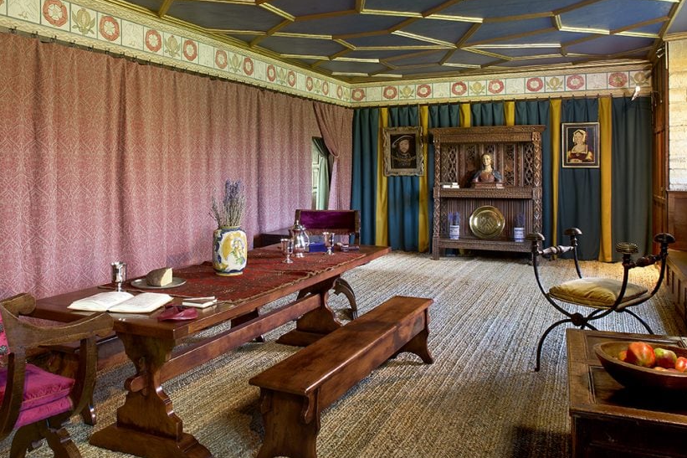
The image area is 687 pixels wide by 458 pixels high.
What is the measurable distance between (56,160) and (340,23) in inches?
117

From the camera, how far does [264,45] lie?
20.9 ft

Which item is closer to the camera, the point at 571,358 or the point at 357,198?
the point at 571,358

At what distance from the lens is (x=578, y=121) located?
787 cm

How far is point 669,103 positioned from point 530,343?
3.55 metres

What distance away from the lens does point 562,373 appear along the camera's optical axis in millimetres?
3606

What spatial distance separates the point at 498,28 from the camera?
19.0 feet

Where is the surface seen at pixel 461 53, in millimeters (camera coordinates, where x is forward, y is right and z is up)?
(6897, 1478, 2212)

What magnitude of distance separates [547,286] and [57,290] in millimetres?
4985

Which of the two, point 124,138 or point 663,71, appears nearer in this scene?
point 124,138

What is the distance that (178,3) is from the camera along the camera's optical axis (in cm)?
474

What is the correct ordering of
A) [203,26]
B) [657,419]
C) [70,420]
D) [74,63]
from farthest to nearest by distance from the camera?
1. [203,26]
2. [74,63]
3. [70,420]
4. [657,419]

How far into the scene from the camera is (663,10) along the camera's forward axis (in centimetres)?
520

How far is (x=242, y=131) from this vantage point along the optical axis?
637 centimetres

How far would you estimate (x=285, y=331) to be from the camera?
14.8 feet

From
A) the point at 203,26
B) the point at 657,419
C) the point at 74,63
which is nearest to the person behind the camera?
the point at 657,419

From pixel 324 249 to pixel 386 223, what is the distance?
5.04m

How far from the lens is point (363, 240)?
9.17 meters

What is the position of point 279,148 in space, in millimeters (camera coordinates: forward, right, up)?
(7127, -839, 1056)

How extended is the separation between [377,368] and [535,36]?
4.35 meters

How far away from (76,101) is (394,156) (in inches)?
216

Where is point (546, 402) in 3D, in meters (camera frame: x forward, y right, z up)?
(3.15, 1.14, -0.97)
